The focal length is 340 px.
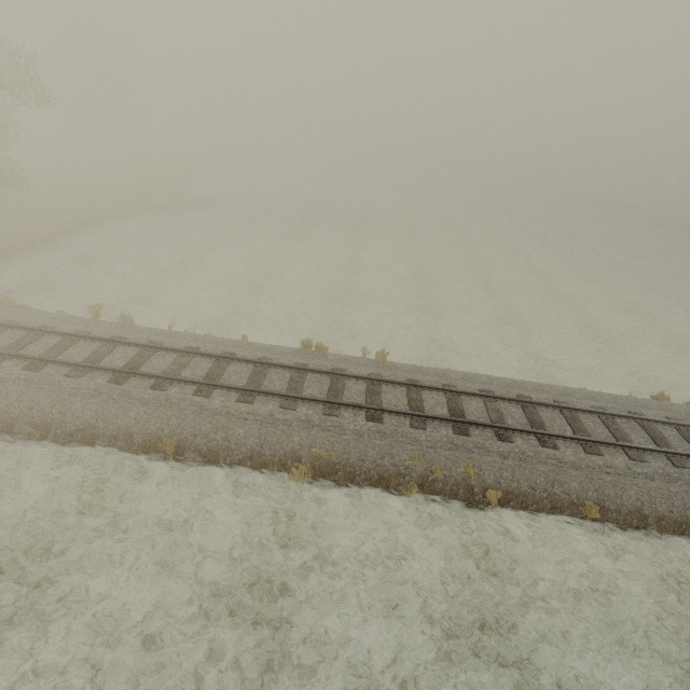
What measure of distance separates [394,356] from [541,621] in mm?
10654

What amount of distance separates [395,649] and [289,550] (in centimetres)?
313

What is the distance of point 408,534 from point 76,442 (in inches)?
388

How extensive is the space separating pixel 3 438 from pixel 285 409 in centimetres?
803

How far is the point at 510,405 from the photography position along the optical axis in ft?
41.1

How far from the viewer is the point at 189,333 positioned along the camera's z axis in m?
14.7

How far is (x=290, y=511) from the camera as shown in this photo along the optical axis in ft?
31.6

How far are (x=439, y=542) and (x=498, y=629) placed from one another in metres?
2.09

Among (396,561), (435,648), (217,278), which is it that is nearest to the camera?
(435,648)

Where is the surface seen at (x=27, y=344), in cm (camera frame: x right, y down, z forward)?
(-1120, -2, 1217)

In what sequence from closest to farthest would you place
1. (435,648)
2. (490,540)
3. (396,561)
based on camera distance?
(435,648) < (396,561) < (490,540)

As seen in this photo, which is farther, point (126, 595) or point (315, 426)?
point (315, 426)

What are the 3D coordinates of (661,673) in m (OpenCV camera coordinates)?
(6.94, 7.20, 7.57)

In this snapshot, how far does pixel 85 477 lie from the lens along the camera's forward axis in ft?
31.8

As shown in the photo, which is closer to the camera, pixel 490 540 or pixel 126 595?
pixel 126 595

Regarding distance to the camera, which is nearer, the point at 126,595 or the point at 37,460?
the point at 126,595

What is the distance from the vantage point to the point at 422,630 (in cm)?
771

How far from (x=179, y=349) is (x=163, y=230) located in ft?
60.2

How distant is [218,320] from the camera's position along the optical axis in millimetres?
17438

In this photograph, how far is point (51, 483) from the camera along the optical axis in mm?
9484

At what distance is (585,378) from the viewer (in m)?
17.0

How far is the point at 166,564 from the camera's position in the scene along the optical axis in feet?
26.9
